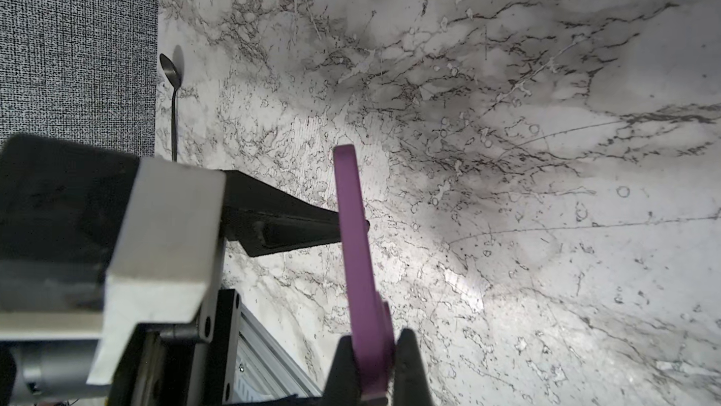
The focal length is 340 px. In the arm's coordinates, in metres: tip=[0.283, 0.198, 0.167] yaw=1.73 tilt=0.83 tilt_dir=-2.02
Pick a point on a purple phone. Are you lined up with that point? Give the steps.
Purple phone: pixel (353, 238)
Going straight down, the gripper lands at: (527, 241)
Offset right in the image: about -0.002 m
Offset up in the image: about 0.031 m
Image right, in the arm's axes = (cos(yaw), sin(yaw)) = (cos(1.73), sin(1.73)) = (-0.159, 0.987)
Image up, in the arm's axes = (-sin(yaw), cos(yaw)) = (-0.987, -0.159)
Move = offset right * image right + offset up * image up = -0.002 * (-0.159, 0.987) + 0.031 * (-0.987, -0.159) = (-0.030, -0.007) m
Target = tip + move = (0.283, 0.198) + (-0.030, -0.007) = (0.253, 0.191) m
Length of the move = sqrt((-0.030)^2 + (-0.007)^2) = 0.031 m
Lined up (within 0.02 m)? 0.031 >= 0.02, so no
